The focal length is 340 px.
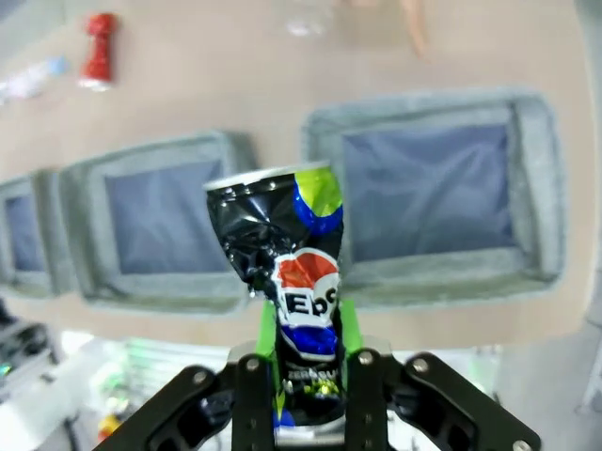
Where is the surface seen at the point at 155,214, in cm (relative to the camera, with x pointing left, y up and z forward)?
(20.8, 3.1, 47.8)

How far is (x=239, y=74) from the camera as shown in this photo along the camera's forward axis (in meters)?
0.42

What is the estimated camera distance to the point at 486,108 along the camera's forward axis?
1.130 feet

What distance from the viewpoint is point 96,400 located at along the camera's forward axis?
0.68m

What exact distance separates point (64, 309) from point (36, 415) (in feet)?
0.78

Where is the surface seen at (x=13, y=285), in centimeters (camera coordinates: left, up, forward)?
(62.1, -10.8, 56.6)

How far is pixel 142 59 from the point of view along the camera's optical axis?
44.2cm

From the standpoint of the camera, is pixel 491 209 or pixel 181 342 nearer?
pixel 491 209

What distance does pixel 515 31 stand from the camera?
0.33 meters

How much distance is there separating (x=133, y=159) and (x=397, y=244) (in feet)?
1.27

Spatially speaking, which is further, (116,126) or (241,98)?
(116,126)

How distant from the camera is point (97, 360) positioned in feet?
2.34

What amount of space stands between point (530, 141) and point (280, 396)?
35.5cm

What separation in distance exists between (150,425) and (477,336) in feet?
1.50

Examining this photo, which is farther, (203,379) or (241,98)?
(241,98)

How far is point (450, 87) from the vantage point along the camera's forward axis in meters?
0.37

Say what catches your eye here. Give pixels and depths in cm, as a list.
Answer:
- crushed Pepsi can (283, 272): 12.4 cm

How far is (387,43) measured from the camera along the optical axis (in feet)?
1.24
